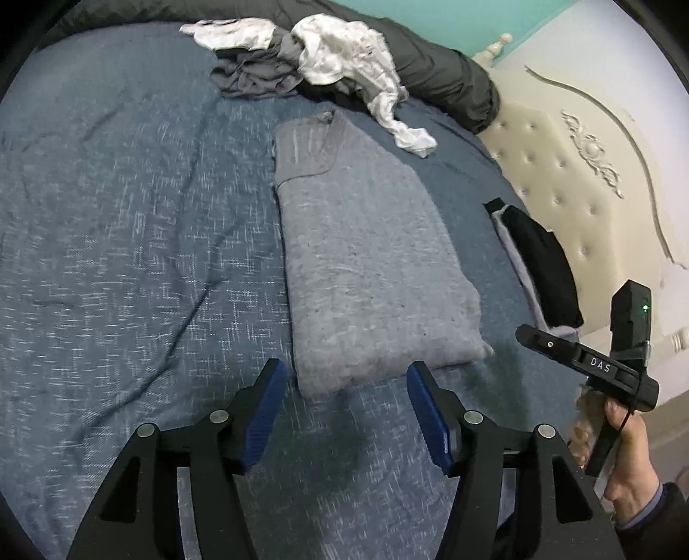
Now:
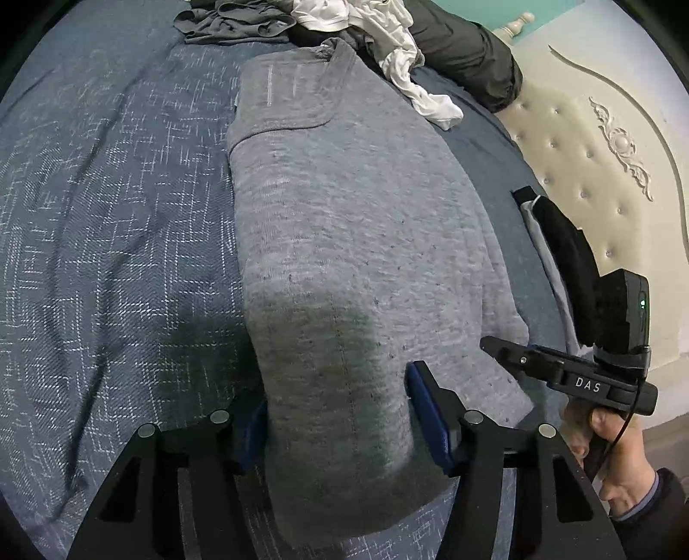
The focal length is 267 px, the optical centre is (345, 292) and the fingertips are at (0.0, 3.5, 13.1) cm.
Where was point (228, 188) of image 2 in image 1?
[276, 206]
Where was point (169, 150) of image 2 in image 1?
[237, 181]
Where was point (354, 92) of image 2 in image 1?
[346, 146]
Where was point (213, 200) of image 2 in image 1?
[268, 212]
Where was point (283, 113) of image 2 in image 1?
[305, 165]
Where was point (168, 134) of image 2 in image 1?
[234, 172]
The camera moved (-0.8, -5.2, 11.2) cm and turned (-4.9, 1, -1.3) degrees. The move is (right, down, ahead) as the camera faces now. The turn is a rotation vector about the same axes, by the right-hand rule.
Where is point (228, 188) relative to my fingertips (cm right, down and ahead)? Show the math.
In image 1: (276, 206)
Lens distortion: too large to triangulate
Estimated depth ≈ 13.1 cm
Right of the camera ≈ -6.6 cm
Down from the camera ≈ -5.8 cm
From the fingertips = (right, down, depth) - fingertips = (-6.6, -5.8, 13.1) - (0.0, 3.5, 13.1) = (-6.6, -9.3, 0.0) cm
Would closing now pinch that exact spot? no
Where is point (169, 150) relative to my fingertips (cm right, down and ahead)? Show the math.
In image 1: (237, 181)
Lens distortion: too large to triangulate
Estimated depth ≈ 11.4 cm
Right of the camera ≈ -10.4 cm
Down from the camera ≈ -8.4 cm
From the fingertips = (right, down, depth) - fingertips = (-10.4, -8.4, 11.4) - (0.0, 3.5, 13.1) = (-10.4, -11.9, -1.7) cm
Would closing now pinch that exact spot? no
